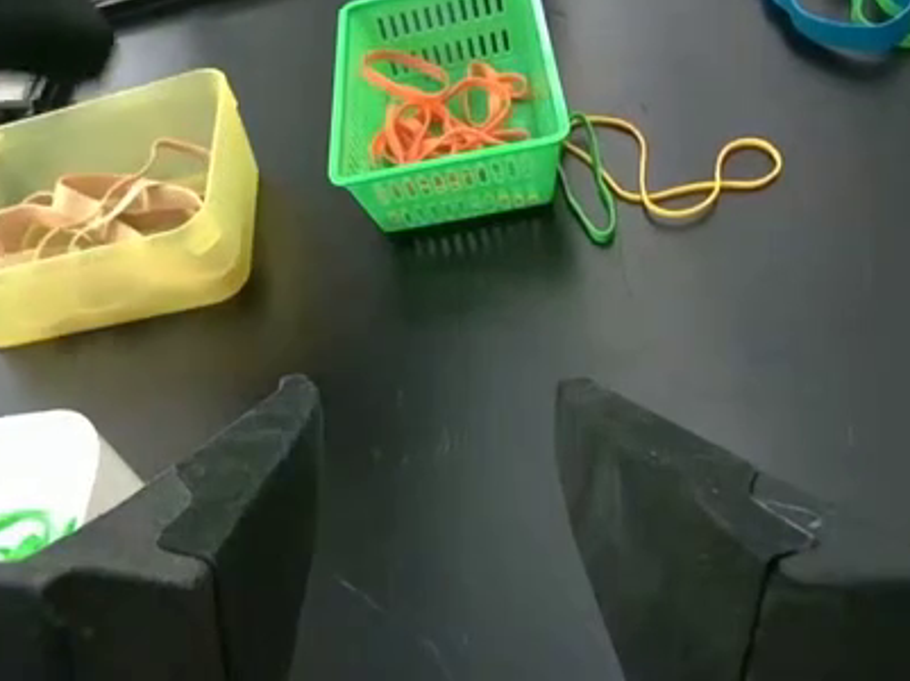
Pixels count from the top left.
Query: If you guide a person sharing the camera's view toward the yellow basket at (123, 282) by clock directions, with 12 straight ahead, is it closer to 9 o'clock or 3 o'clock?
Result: 9 o'clock
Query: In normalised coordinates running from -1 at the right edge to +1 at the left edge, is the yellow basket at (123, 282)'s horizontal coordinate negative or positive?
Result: positive
